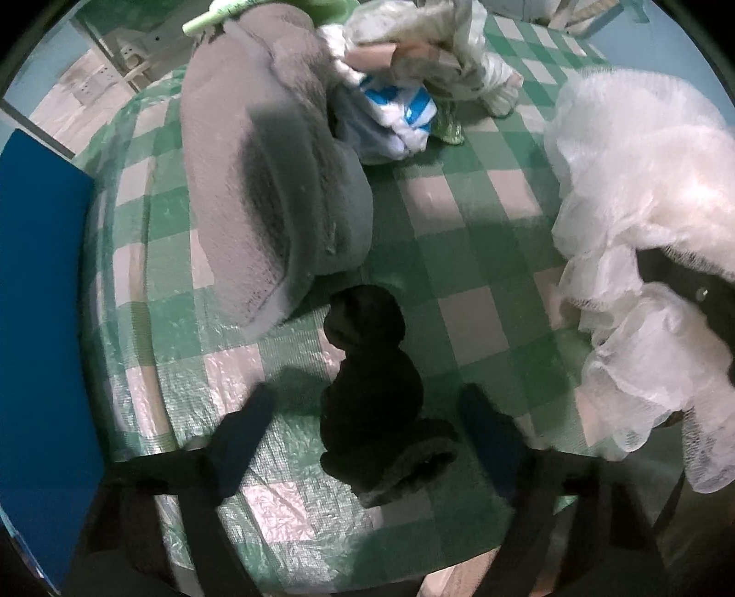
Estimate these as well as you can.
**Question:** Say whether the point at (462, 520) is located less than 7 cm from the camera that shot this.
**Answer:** no

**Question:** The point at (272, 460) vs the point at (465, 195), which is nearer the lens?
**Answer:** the point at (272, 460)

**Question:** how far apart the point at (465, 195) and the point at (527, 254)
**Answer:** about 5.0 cm

